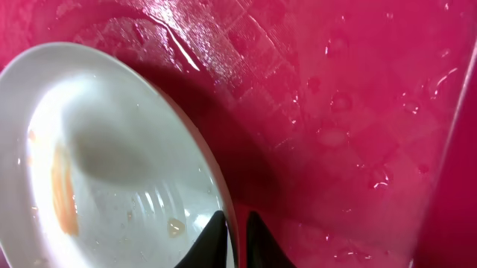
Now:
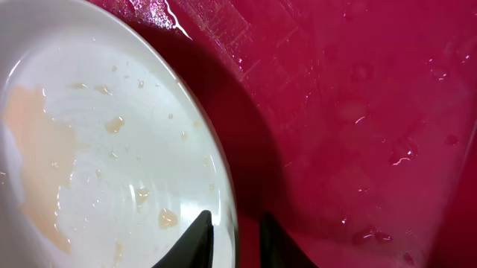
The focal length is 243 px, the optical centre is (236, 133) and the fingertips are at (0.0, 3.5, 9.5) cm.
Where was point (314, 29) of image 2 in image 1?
[299, 63]
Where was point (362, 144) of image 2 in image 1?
[343, 168]
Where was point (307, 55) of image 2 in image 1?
[292, 86]
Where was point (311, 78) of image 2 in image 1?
[296, 107]
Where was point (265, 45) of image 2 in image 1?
[255, 75]
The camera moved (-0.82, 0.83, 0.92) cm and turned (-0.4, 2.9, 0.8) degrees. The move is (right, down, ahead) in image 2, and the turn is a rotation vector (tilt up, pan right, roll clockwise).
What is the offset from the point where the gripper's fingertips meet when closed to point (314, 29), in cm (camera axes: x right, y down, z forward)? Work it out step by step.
Match in image 1: (299, 63)
Lens distortion: small
Without the rotation = (299, 63) rotated by (0.4, -2.9, -0.8) degrees = (285, 61)
Disparity in y = 61 - 29 = 32 px
Pixels from centre = 61 - 133 = -72 px
Depth = (focal length * move down - pixels from centre * move ahead) / disparity = (243 * 0.83 - (-72) * 0.92) / 32 = (201.69 - (-66.24)) / 32 = 267.93 / 32 = 8.4 cm
Right of the camera = (x - centre x) * depth / focal length = (314 - 236) * 8.4 / 243 = 2.7 cm
Down from the camera = (y - centre y) * depth / focal length = (29 - 133) * 8.4 / 243 = -3.6 cm
Offset = (right, down, depth) - fingertips = (2.7, -3.6, 8.4) - (0.0, 3.5, 9.5) = (2.7, -7.1, -1.1) cm
Is that point where the fingertips would close? no
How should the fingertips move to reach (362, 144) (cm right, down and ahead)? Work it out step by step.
Match in image 1: (343, 168)
Lens distortion: small
Without the rotation = (343, 168) rotated by (0.4, -2.9, -0.8) degrees = (329, 164)
Disparity in x = 329 - 362 = -33 px
Pixels from centre = 329 - 236 = 93 px
Depth = (focal length * move right - pixels from centre * move ahead) / disparity = (243 * (-0.82) - 93 * 0.92) / (-33) = (-199.26 - 85.56) / (-33) = -284.82 / (-33) = 8.6 cm
Right of the camera = (x - centre x) * depth / focal length = (362 - 236) * 8.6 / 243 = 4.5 cm
Down from the camera = (y - centre y) * depth / focal length = (144 - 133) * 8.6 / 243 = 0.4 cm
Offset = (right, down, depth) - fingertips = (4.5, 0.4, 8.6) - (0.0, 3.5, 9.5) = (4.5, -3.1, -0.9) cm
Is that point where the fingertips would close? no
